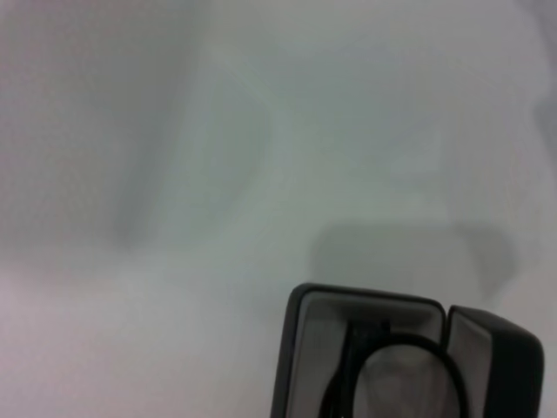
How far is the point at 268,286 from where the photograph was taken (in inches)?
9.04

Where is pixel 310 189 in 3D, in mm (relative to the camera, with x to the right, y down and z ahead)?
(12, -10, 239)

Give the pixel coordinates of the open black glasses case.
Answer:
[301,347]

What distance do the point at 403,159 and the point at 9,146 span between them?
17.1 centimetres

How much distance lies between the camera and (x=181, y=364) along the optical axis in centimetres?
21.7

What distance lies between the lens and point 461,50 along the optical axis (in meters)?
0.271

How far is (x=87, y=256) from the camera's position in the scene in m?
0.211

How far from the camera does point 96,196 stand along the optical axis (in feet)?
0.703

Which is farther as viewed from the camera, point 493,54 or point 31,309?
point 493,54

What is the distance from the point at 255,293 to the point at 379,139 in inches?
3.69

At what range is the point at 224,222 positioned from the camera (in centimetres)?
22.7

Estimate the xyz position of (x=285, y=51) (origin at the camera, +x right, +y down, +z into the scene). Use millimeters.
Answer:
(0, -73, 244)

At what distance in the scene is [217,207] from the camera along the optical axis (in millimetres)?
227

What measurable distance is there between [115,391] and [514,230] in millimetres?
201

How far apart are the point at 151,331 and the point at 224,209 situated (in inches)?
2.29

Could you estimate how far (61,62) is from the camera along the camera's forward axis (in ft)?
0.710

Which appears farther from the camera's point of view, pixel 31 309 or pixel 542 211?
pixel 542 211
